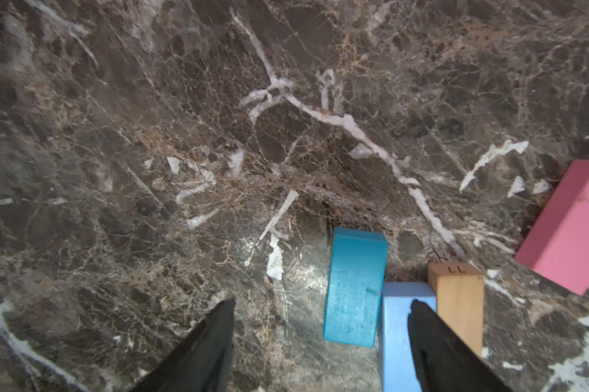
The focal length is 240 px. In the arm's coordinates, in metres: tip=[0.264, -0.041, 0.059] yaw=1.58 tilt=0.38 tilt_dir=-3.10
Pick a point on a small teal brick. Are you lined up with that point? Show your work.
Small teal brick: at (360, 247)
Where the gripper would land: (322, 260)
Gap right in the picture ≈ 0.020 m
Gap up in the picture ≈ 0.013 m
Picture right, in the arm's axes = (cos(yaw), sin(yaw)) = (cos(1.58), sin(1.58)) = (-0.009, 1.000)
Picture up, in the arm's axes = (-sin(yaw), cos(yaw)) = (-1.000, -0.009)
Move = gap right × picture right + gap up × picture up = 0.020 × (-0.009, 1.000) + 0.013 × (-1.000, -0.009) = (-0.013, 0.020) m
Goal = tip + move = (0.264, -0.041) + (-0.013, 0.020) = (0.251, -0.021) m
Distance to move = √((-0.013)² + 0.020²) = 0.024 m
Lined up (within 0.02 m)? 0.024 ≥ 0.02, so no
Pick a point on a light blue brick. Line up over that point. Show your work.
Light blue brick: at (397, 376)
Where the gripper would land: (322, 260)
Gap right in the picture ≈ 0.043 m
Gap up in the picture ≈ -0.059 m
Picture right, in the arm's axes = (cos(yaw), sin(yaw)) = (cos(1.58), sin(1.58)) = (-0.009, 1.000)
Picture up, in the arm's axes = (-sin(yaw), cos(yaw)) = (-1.000, -0.009)
Move = gap right × picture right + gap up × picture up = 0.043 × (-0.009, 1.000) + (-0.059) × (-1.000, -0.009) = (0.059, 0.044) m
Goal = tip + move = (0.264, -0.041) + (0.059, 0.044) = (0.323, 0.003) m
Distance to move = √(0.059² + 0.044²) = 0.074 m
Lined up already (within 0.02 m)? 0.074 ≥ 0.02, so no
